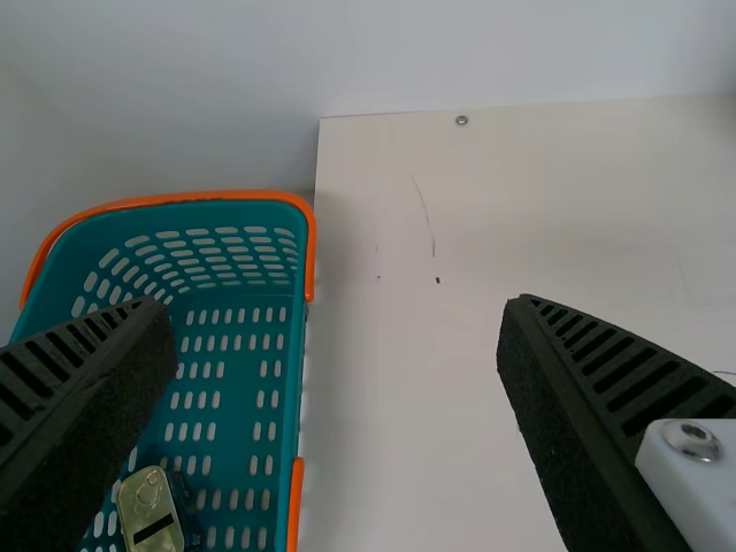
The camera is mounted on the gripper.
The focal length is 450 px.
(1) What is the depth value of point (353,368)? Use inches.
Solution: roughly 16.2 inches
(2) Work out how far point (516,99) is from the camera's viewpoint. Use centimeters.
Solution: roughly 53.0 centimeters
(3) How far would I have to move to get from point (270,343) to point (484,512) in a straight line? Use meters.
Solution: roughly 0.329 meters
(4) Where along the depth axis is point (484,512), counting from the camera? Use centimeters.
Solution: roughly 34.9 centimeters
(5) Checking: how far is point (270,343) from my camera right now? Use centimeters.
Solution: roughly 57.8 centimeters
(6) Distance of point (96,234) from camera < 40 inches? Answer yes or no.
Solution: yes
